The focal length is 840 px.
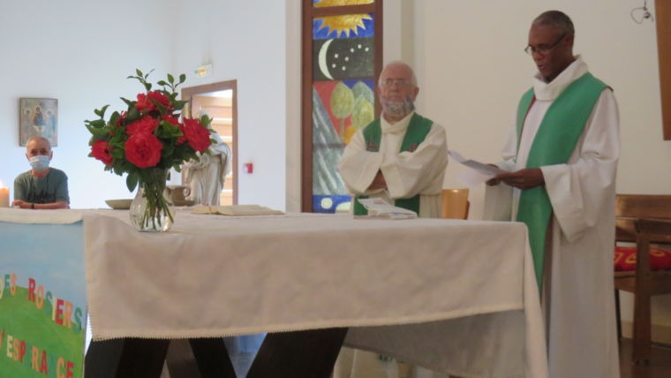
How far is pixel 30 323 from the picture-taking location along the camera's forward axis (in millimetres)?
2508

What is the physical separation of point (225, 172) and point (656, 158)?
4.66 m

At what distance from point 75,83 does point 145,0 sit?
1.57 m

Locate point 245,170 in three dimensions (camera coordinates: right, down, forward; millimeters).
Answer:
(-1084, -230, 10125)

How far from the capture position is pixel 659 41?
209 inches

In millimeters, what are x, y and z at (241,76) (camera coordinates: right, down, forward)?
(-1149, -1375, 10227)

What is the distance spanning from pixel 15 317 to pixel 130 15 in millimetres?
9120

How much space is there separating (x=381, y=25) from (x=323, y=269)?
15.0 feet

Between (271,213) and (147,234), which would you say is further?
(271,213)

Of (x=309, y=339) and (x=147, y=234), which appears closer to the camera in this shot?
(x=147, y=234)

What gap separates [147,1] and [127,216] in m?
8.85

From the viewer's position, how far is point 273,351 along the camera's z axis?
2.59 m

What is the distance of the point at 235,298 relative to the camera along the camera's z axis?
2.10 m

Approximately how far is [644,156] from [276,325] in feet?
13.1

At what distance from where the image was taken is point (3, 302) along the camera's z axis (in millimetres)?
2746

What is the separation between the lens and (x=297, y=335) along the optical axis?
2.56 meters

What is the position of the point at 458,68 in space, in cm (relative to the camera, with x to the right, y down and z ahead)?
(92, -90, 628)

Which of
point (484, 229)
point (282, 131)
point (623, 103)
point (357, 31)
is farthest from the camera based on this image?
point (282, 131)

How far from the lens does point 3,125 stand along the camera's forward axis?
10125 millimetres

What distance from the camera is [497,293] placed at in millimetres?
2482

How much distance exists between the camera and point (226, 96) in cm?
1129

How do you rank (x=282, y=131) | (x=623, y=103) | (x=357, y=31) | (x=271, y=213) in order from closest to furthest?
(x=271, y=213), (x=623, y=103), (x=357, y=31), (x=282, y=131)

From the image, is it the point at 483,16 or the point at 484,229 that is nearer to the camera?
the point at 484,229
